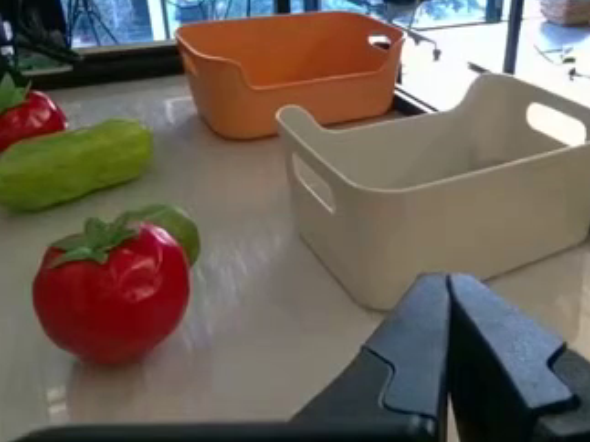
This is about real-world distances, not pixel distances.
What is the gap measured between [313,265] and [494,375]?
12.06 inches

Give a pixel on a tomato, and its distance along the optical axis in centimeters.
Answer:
(112, 291), 27.9 centimeters

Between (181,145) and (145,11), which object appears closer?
(181,145)

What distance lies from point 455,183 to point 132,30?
3694 mm

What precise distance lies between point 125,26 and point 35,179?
11.449 feet

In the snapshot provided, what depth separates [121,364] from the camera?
1.029 ft

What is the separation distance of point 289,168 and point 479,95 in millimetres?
169

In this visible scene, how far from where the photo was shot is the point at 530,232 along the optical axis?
338mm

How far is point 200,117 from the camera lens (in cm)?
60.7

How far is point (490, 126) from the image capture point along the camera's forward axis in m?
0.443

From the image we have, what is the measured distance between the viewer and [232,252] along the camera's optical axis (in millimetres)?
394

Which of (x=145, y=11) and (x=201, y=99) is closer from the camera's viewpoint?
(x=201, y=99)

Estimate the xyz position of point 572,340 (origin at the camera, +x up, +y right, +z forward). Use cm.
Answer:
(-6.4, 14.8, 29.9)

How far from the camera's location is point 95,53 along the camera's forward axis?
0.760m

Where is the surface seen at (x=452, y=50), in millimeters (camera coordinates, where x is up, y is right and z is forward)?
(1125, 1035, 3748)

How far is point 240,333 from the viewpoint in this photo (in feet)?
1.071

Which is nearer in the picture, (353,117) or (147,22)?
(353,117)

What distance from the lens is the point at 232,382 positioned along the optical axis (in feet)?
0.976
